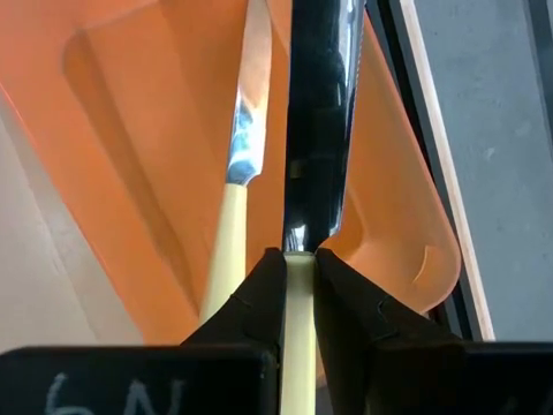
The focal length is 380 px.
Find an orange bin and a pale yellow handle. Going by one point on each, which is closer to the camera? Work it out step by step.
Orange bin: pixel (112, 70), depth ~ 18.5 cm
Pale yellow handle: pixel (227, 274), depth ~ 14.4 cm
Compare the depths: 14.4 < 18.5
Closer: pale yellow handle
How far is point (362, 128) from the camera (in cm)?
18.2
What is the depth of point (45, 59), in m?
0.176
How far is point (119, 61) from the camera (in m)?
0.185
